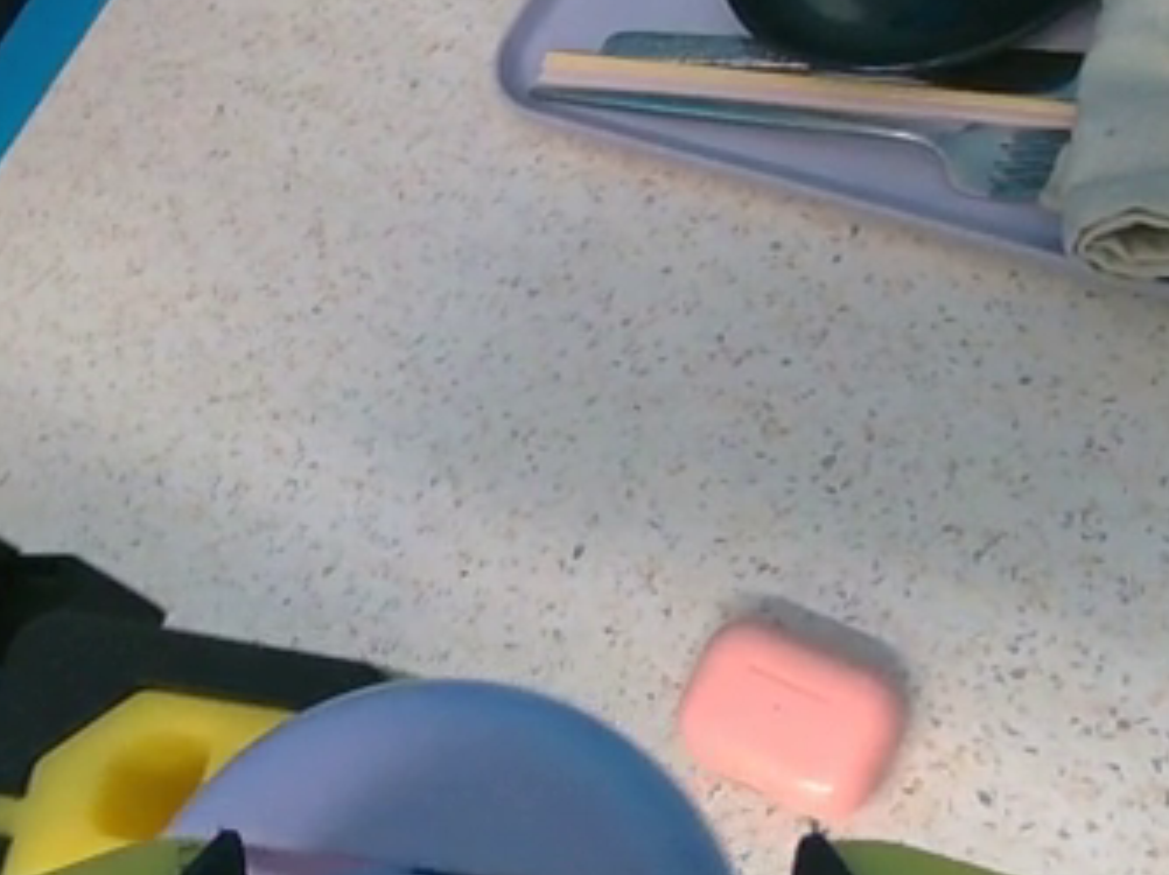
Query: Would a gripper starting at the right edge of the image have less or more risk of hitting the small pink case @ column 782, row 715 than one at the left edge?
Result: More.
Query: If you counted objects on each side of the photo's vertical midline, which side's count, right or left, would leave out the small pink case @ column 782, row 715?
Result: Left.
